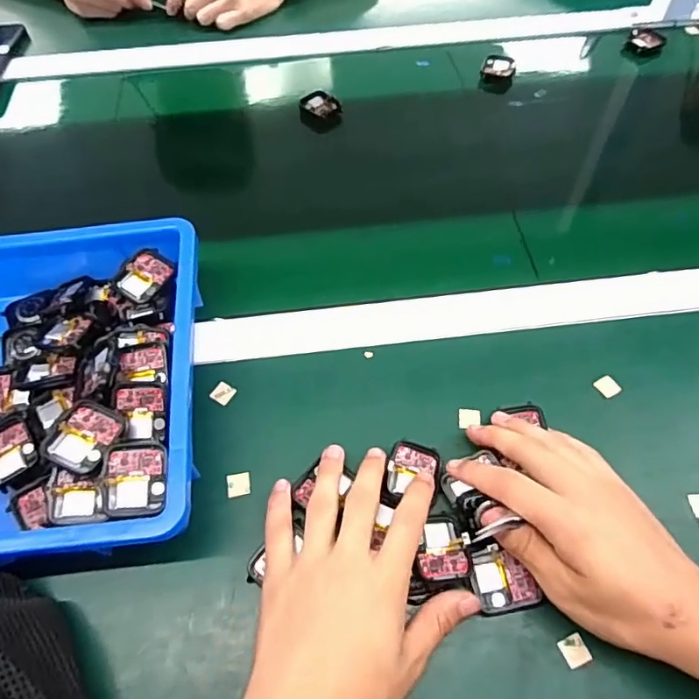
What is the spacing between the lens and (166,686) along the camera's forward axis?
0.32 m

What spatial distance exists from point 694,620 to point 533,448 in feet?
0.40

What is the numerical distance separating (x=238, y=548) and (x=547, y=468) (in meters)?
0.21

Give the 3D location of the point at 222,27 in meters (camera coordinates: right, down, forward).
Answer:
(-0.166, -0.420, 0.693)

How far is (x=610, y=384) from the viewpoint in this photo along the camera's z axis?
0.41 meters

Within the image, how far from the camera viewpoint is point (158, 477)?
0.33 meters

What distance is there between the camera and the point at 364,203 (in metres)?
0.76

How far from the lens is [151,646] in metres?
0.33

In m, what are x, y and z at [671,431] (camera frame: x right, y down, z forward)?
(0.236, 0.060, 0.390)

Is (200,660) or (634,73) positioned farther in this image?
(634,73)

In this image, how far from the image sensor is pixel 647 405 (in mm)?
403

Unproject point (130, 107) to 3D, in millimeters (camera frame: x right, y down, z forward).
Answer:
(-454, -501, 1098)

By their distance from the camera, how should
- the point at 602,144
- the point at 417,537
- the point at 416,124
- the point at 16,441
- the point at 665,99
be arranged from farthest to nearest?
the point at 665,99 → the point at 602,144 → the point at 416,124 → the point at 16,441 → the point at 417,537

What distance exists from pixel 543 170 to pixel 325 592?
0.81m

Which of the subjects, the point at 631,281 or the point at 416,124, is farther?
the point at 416,124

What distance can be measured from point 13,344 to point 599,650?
0.46m

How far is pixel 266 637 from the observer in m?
0.29

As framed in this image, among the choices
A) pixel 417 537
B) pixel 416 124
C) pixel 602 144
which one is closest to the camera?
pixel 417 537

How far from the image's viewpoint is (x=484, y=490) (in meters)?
0.33

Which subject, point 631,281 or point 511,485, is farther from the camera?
point 631,281

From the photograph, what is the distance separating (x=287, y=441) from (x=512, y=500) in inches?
6.72

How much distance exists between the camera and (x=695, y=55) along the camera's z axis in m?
1.23

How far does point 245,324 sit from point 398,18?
2.054ft
